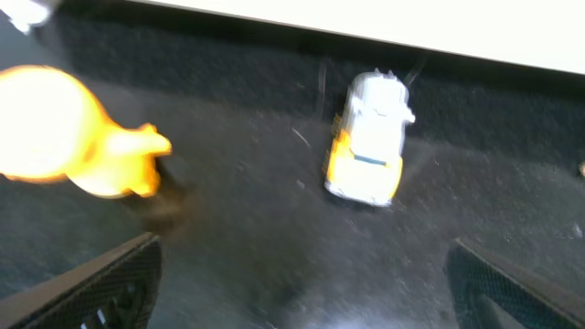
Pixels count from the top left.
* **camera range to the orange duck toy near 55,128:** 6.9 inches
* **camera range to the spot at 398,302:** 9.8 inches
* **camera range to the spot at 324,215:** 11.1 inches
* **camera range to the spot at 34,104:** 6.8 inches
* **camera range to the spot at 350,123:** 9.9 inches
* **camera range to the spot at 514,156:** 12.2 inches
